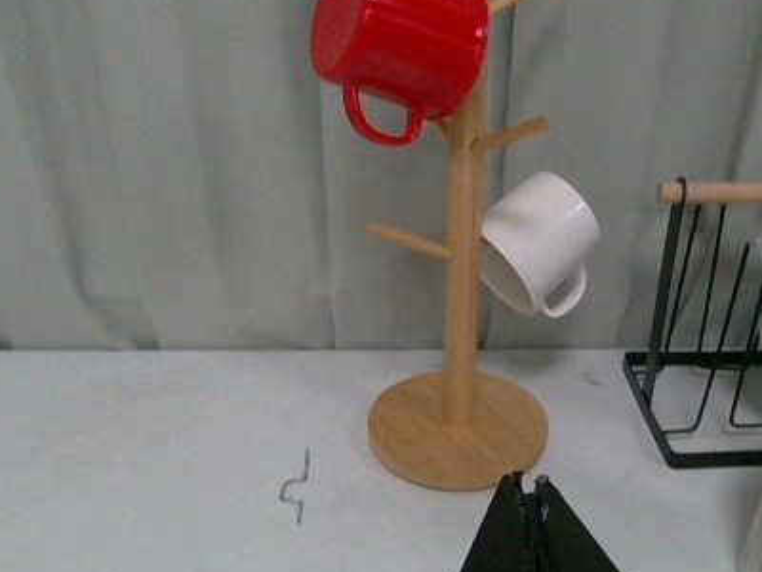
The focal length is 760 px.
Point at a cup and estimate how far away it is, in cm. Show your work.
Pixel: (541, 231)
Edges: (495, 294), (586, 203)
Size in pixels = √((586 - 495)² + (294 - 203)²) = 129 px
Real size ≈ 8.4 cm
Distance = focal length · real size / size in pixels = 760 · 8.4 / 129 = 49.5 cm
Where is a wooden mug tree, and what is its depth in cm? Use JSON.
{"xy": [456, 428], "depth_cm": 52.7}
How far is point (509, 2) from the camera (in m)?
0.410
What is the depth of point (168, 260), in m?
0.571
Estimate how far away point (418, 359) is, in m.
0.629
